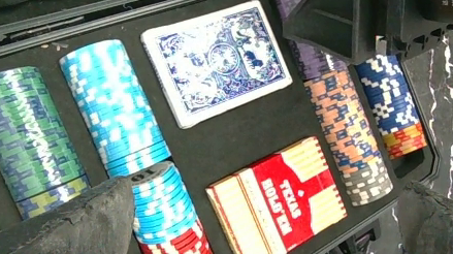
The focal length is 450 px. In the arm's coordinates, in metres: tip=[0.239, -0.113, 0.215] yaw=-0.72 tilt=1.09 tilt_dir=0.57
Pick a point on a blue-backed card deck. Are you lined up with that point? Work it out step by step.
Blue-backed card deck: at (214, 52)
Spot straight below the gripper: (162, 194)
Error right in the image ≈ 0.033 m
Error up in the image ≈ 0.096 m
Image right, in the arm's axes = (cos(yaw), sin(yaw)) = (cos(-0.72), sin(-0.72)) = (0.752, -0.659)
Image up, in the arm's axes = (-sin(yaw), cos(yaw)) = (0.659, 0.752)
Move = error right * image right + error up * image up = 0.033 * (0.752, -0.659) + 0.096 * (0.659, 0.752) = (0.088, 0.050) m
Goal = tip + move = (0.239, -0.113) + (0.088, 0.050) = (0.327, -0.063) m
Length of the move = sqrt(0.088^2 + 0.050^2) = 0.101 m
Lined up (within 0.02 m)? 0.101 >= 0.02, so no
